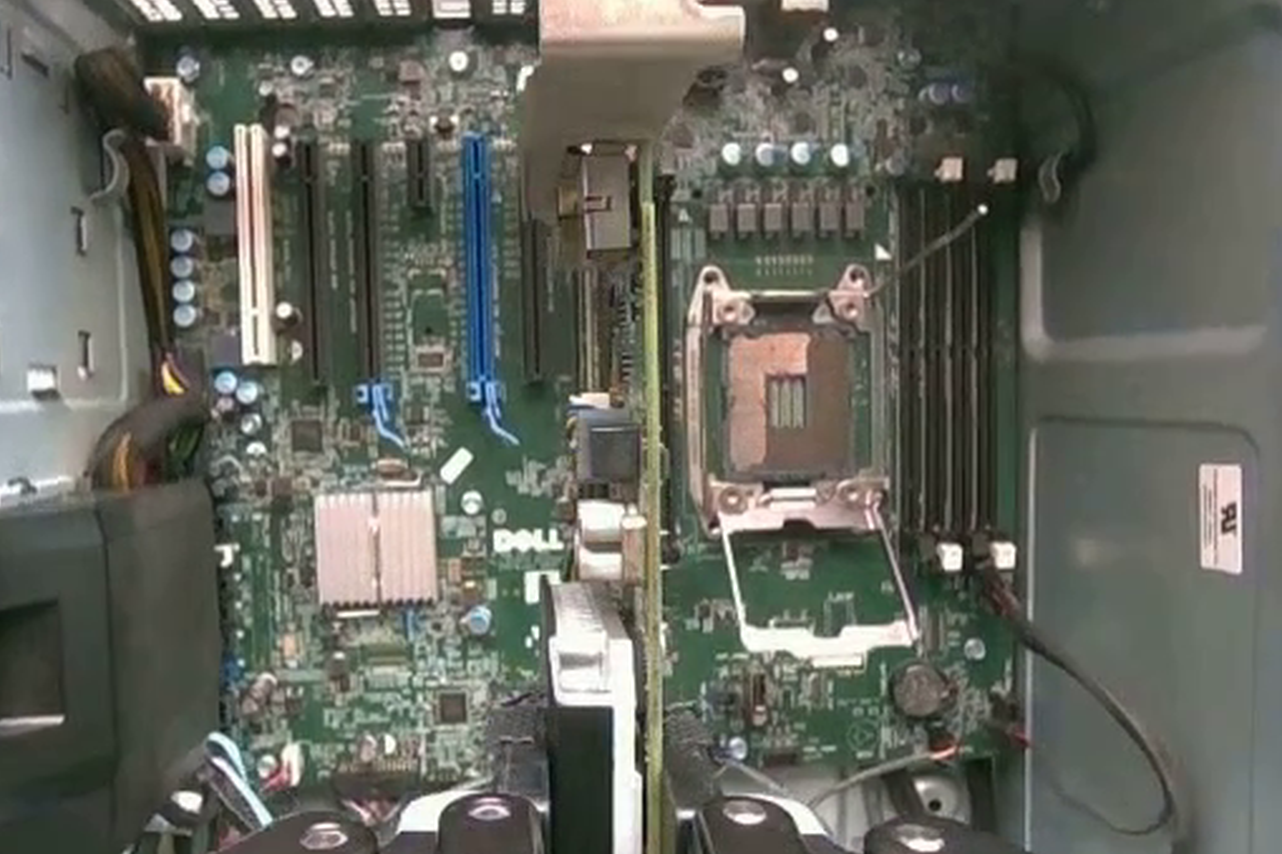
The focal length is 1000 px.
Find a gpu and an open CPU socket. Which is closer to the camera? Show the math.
Gpu: pixel (598, 731), depth: about 12.6 cm
Open CPU socket: pixel (787, 391), depth: about 37.9 cm
Comparison: 12.6 < 37.9
Closer to the camera: gpu
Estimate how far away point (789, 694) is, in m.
0.388
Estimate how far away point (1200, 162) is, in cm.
28.6
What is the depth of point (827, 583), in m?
0.386
